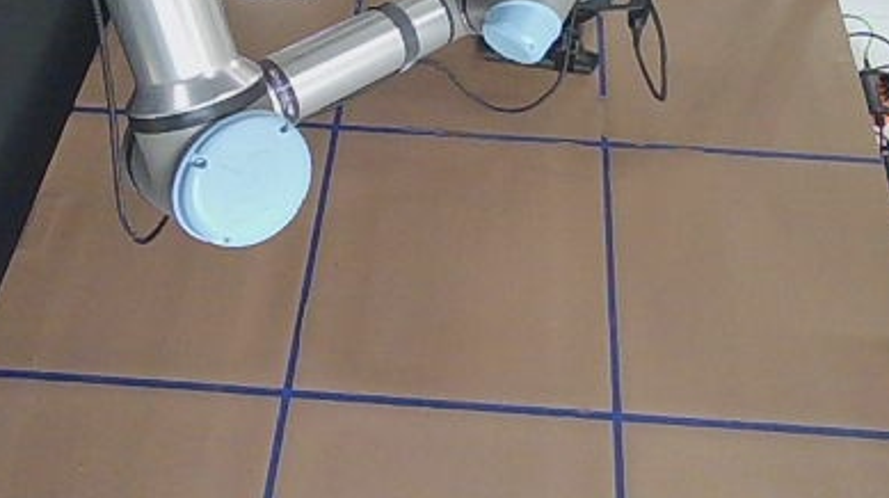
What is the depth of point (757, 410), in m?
1.014
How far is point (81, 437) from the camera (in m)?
0.996
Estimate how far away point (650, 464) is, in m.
0.977
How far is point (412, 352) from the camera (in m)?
1.056
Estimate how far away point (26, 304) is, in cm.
108.8
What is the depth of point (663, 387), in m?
1.030
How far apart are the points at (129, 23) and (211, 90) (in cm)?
7.8
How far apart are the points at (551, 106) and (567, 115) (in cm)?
2.9
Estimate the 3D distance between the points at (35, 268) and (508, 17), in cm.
71.7
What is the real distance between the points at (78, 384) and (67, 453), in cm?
8.3
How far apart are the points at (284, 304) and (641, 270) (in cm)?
47.0
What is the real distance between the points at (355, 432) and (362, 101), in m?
0.500
